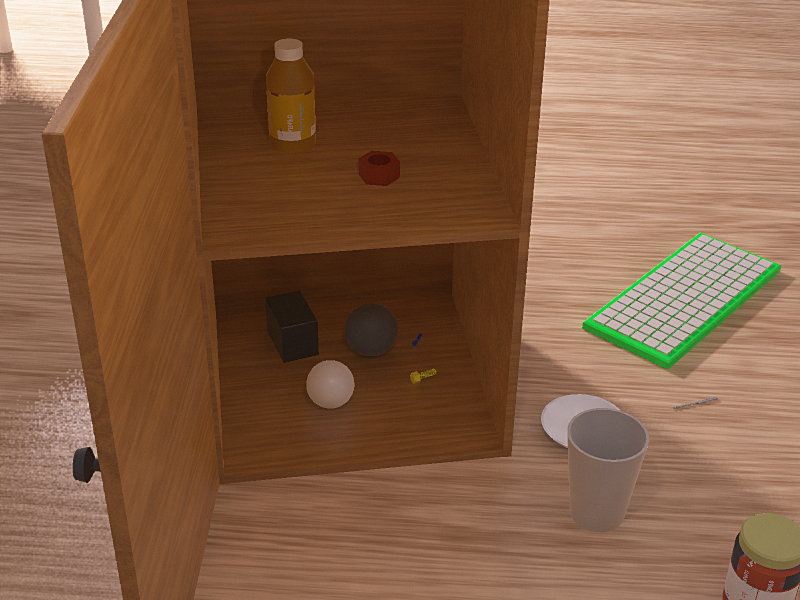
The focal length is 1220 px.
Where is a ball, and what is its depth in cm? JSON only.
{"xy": [330, 384], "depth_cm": 141.7}
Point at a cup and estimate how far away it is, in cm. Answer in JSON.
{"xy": [599, 477], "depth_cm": 125.0}
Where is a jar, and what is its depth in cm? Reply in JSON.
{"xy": [765, 560], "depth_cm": 114.7}
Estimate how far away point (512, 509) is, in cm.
133.3
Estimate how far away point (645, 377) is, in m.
1.525
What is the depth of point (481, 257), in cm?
143.2
